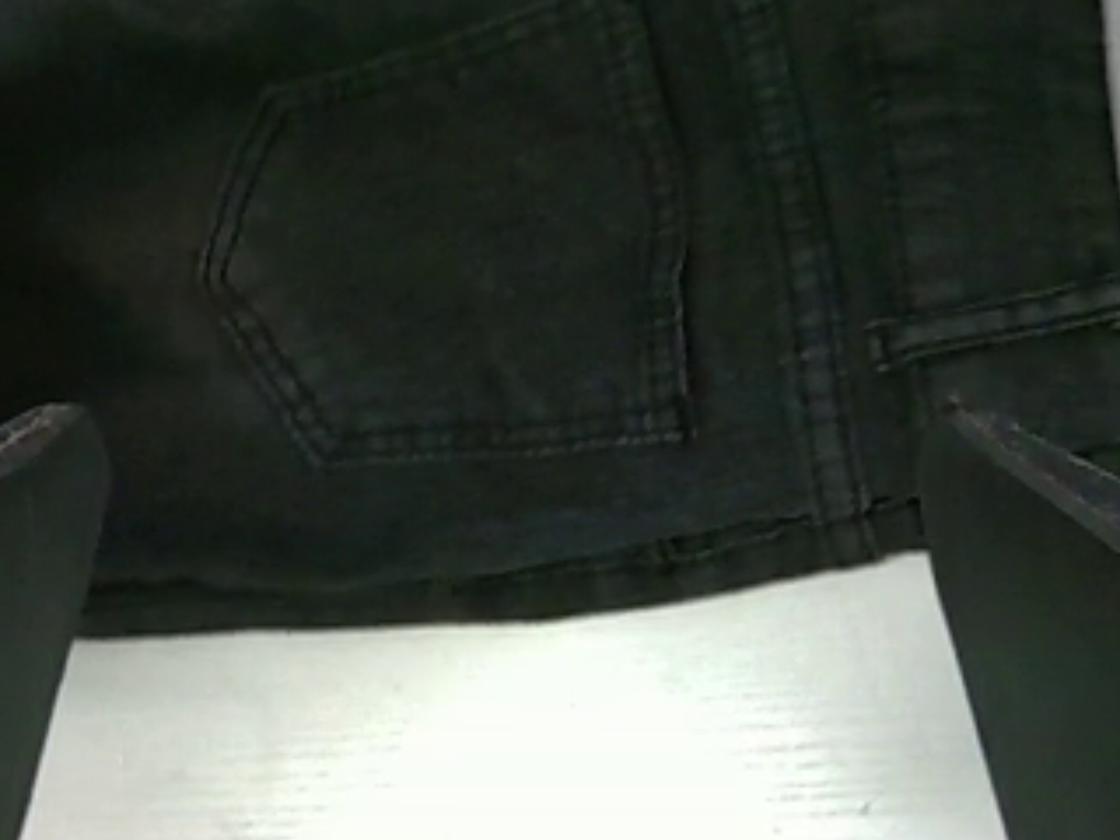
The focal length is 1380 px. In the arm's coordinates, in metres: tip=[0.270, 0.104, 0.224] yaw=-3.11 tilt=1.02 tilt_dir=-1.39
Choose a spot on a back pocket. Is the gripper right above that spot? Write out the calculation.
Back pocket: at (463, 239)
Spot straight below the gripper: (708, 447)
Gap right in the picture ~ -0.061 m
Gap up in the picture ~ 0.053 m
Picture right, in the arm's axes = (cos(yaw), sin(yaw)) = (cos(-3.11), sin(-3.11)) = (-1.000, -0.032)
Picture up, in the arm's axes = (-sin(yaw), cos(yaw)) = (0.032, -1.000)
Move = gap right * picture right + gap up * picture up = -0.061 * (-1.000, -0.032) + 0.053 * (0.032, -1.000) = (0.063, -0.051) m
Goal = tip + move = (0.270, 0.104) + (0.063, -0.051) = (0.333, 0.053) m
Length of the move = sqrt(0.063**2 + (-0.051)**2) = 0.081 m
Lined up (within 0.02 m)? 0.081 >= 0.02, so no
